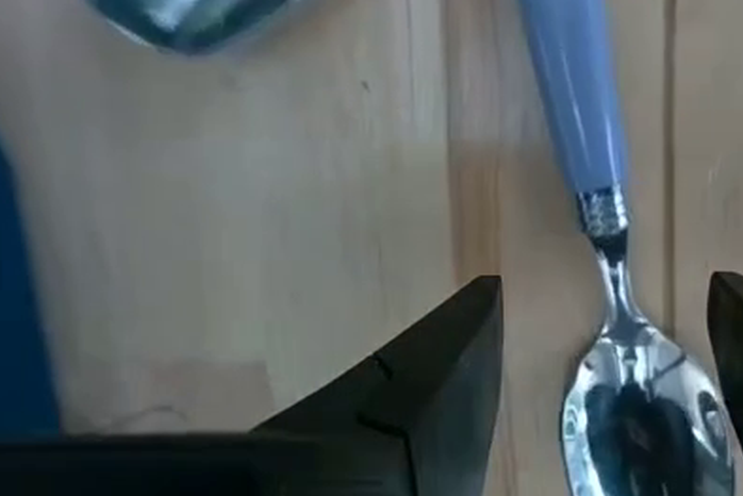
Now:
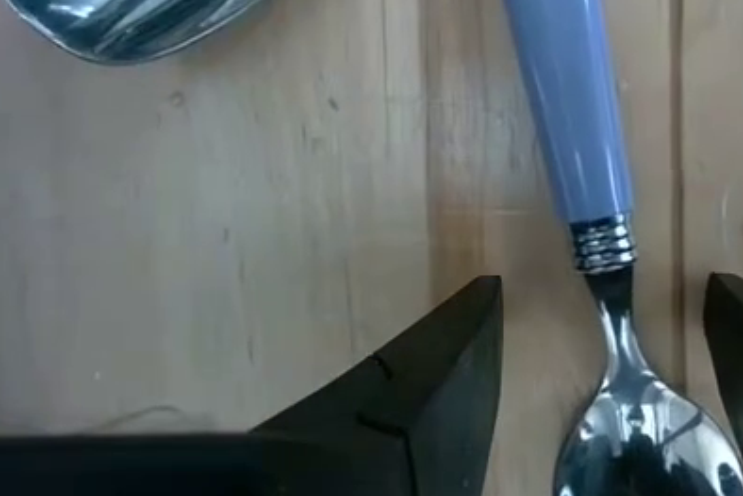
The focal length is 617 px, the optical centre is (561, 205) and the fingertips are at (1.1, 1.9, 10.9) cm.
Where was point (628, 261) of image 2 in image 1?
[625, 224]
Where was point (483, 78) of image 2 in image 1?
[498, 59]
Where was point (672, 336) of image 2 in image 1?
[663, 284]
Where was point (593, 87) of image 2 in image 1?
[594, 71]
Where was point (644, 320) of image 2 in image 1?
[638, 270]
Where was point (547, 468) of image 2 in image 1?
[555, 398]
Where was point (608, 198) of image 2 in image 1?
[608, 171]
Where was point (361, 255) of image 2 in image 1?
[391, 221]
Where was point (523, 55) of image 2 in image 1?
[532, 43]
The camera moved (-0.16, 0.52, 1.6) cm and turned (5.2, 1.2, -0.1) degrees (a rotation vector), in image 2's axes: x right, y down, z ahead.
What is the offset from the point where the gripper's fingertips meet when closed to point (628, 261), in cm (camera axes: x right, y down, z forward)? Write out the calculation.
Match in image 1: (625, 224)
Lens distortion: small
With the camera's turn undone = (625, 224) rotated by (-5.2, -1.2, 0.1) degrees = (612, 280)
Disparity in y = 280 - 261 = 19 px
Pixels from centre = 280 - 205 = 75 px
Depth = (focal length × move down - pixels from centre × move ahead) / disparity = (617 × 0.52 - 75 × 1.6) / 19 = (320.84 - 120) / 19 = 200.84 / 19 = 10.6 cm
Right of the camera = (x - centre x) × depth / focal length = (628 - 561) × 10.6 / 617 = 1.2 cm
Down from the camera = (y - centre y) × depth / focal length = (261 - 205) × 10.6 / 617 = 1.0 cm
Offset = (right, down, depth) - fingertips = (1.2, 1.0, 10.6) - (1.1, 1.9, 10.9) = (0.1, -0.9, -0.3) cm
Would the fingertips close on that exact spot? yes
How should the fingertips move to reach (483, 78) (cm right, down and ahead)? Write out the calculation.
Match in image 1: (498, 59)
Lens distortion: small
With the camera's turn undone = (498, 59) rotated by (-5.2, -1.2, 0.1) degrees = (486, 117)
Disparity in y = 117 - 78 = 39 px
Pixels from centre = 117 - 205 = -88 px
Depth = (focal length × move down - pixels from centre × move ahead) / disparity = (617 × 0.52 - (-88) × 1.6) / 39 = (320.84 - (-140.8)) / 39 = 461.64 / 39 = 11.8 cm
Right of the camera = (x - centre x) × depth / focal length = (483 - 561) × 11.8 / 617 = -1.5 cm
Down from the camera = (y - centre y) × depth / focal length = (78 - 205) × 11.8 / 617 = -2.4 cm
Offset = (right, down, depth) - fingertips = (-1.5, -2.4, 11.8) - (1.1, 1.9, 10.9) = (-2.6, -4.3, 0.9) cm
Would the fingertips close on that exact spot? no
